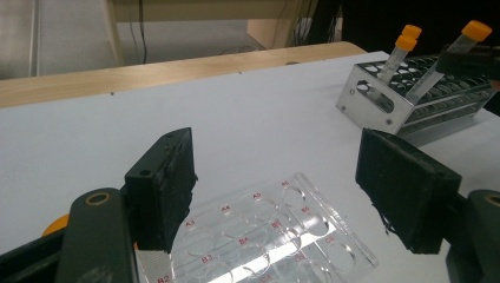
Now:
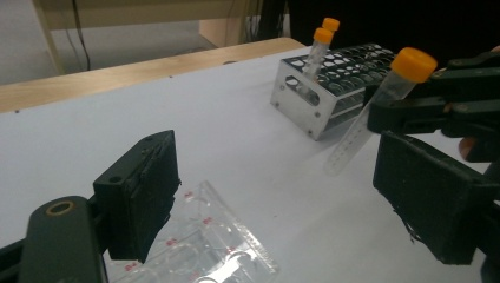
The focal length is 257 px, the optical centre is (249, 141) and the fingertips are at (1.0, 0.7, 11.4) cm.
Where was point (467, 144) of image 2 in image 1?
out of view
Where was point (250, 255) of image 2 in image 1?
[348, 247]
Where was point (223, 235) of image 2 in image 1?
[321, 224]
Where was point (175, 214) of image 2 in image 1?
[275, 199]
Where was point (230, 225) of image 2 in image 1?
[326, 216]
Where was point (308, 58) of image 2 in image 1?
[384, 64]
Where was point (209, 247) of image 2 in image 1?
[309, 233]
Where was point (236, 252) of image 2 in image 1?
[335, 243]
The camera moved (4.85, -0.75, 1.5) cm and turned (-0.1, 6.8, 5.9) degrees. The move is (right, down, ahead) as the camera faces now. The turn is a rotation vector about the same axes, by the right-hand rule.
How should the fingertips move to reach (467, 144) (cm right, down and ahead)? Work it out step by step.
Match in image 1: out of view, so can't triangulate
Depth: about 14.9 cm
Right of the camera: about 12.8 cm
Down from the camera: about 0.2 cm
From the fingertips = (right, down, depth) - fingertips = (12.8, 0.2, 14.9) - (1.0, 0.7, 11.4) = (11.8, -0.5, 3.5) cm
Between the fingers? no
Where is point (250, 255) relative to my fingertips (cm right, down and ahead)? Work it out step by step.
Match in image 1: (348, 247)
Lens distortion: small
With the camera's turn undone = (348, 247) rotated by (0.1, -6.8, -5.9) degrees = (324, 234)
Parallax in x = 324 - 250 = 74 px
Pixels from centre = 324 - 249 = 75 px
Depth = (focal length * move right - pixels from centre * move ahead) / parallax = (257 * 4.85 - 75 * 1.5) / 74 = (1246.45 - 112.5) / 74 = 1133.95 / 74 = 15.3 cm
Right of the camera = (x - centre x) * depth / focal length = (250 - 249) * 15.3 / 257 = 0.1 cm
Down from the camera = (y - centre y) * depth / focal length = (255 - 141) * 15.3 / 257 = 6.8 cm
From the fingertips = (right, down, depth) - fingertips = (0.1, 6.8, 15.3) - (1.0, 0.7, 11.4) = (-0.9, 6.1, 3.9) cm
Between the fingers? no
